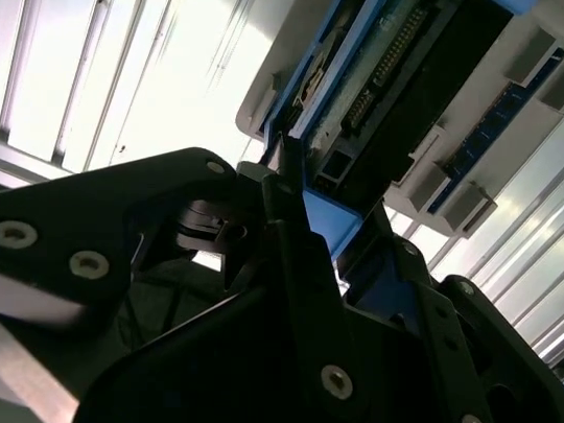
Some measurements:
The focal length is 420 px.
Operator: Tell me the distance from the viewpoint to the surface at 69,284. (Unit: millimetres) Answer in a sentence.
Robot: The camera sees the surface at 69,284 at a depth of 63 mm.
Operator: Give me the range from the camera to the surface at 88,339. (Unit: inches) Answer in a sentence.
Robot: Seen from the camera, the surface at 88,339 lies at a depth of 2.6 in.
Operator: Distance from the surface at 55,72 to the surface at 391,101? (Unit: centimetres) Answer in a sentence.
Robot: The Euclidean distance from the surface at 391,101 to the surface at 55,72 measures 26.4 cm.
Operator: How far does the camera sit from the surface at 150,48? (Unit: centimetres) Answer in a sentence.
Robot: Looking through the camera, the surface at 150,48 is about 28.1 cm away.
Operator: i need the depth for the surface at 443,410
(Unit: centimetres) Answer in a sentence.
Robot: The surface at 443,410 appears at a camera distance of 6.9 cm.
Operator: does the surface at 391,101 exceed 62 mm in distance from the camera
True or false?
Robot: true
